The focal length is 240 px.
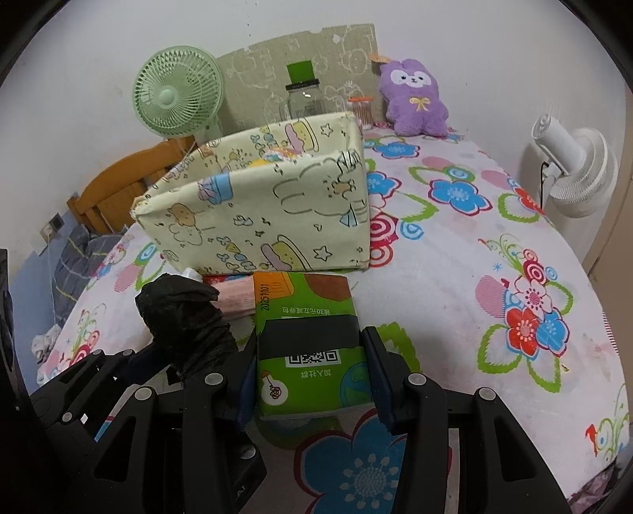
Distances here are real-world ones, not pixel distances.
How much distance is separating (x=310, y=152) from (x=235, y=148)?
3.67 inches

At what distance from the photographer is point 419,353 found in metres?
0.137

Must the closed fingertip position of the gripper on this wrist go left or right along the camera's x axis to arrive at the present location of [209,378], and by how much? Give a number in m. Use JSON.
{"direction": "left", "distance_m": 0.038}

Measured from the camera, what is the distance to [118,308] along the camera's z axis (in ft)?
0.754

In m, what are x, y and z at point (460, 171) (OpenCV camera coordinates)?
(0.210, -0.143, 0.283)

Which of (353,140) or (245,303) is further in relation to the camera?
(245,303)

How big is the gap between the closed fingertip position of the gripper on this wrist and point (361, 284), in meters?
0.071

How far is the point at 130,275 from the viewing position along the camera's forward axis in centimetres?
27.3

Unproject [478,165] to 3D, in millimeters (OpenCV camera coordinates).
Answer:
(256, -164, 291)

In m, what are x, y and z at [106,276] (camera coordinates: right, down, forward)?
(-0.342, 0.010, 0.293)

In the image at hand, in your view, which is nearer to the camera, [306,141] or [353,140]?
[353,140]

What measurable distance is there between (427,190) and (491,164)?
17.3cm

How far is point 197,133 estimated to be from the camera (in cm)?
58.7

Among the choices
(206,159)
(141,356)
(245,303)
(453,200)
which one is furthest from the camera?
(206,159)

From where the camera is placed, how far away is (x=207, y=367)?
4.63 inches

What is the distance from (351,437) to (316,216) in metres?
0.138

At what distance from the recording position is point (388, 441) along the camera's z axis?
0.342 ft

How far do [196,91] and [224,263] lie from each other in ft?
1.252

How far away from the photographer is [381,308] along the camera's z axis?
16.6 centimetres

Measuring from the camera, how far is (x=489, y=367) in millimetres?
116

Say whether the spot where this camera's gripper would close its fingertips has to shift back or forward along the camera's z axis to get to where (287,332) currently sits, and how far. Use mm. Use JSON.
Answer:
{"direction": "back", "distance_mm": 29}

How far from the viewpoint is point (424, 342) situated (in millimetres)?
141

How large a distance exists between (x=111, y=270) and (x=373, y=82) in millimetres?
683

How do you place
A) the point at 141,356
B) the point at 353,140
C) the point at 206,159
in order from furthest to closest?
the point at 206,159 > the point at 353,140 > the point at 141,356

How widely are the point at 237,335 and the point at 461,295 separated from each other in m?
0.171

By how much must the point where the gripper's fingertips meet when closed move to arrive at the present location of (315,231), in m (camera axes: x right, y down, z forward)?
(0.000, -0.064, 0.038)
